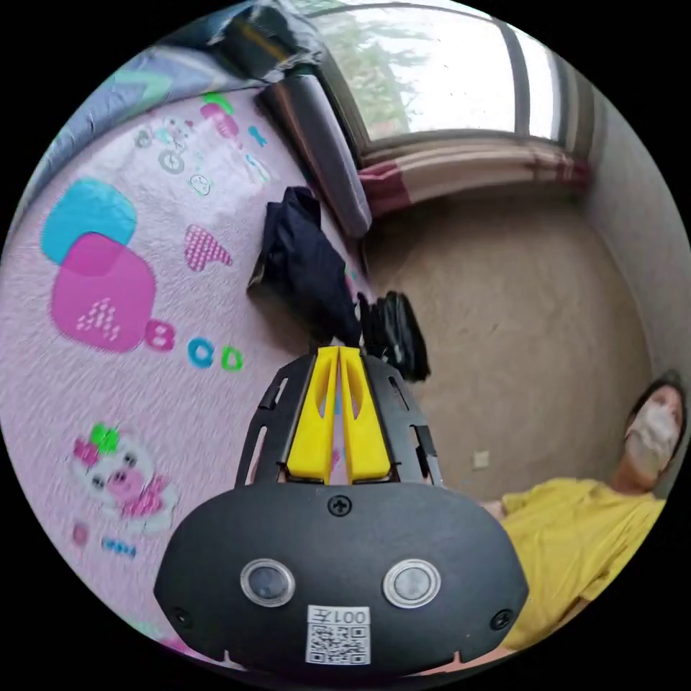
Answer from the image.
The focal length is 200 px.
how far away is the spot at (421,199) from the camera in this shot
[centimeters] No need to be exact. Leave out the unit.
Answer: 111
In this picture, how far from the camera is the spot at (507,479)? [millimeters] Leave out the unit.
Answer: 848
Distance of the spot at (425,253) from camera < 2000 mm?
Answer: Yep
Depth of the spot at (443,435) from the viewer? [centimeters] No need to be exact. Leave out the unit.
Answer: 106
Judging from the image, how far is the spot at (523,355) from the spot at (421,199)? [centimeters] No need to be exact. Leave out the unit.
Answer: 121
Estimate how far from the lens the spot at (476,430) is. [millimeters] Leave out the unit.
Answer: 996
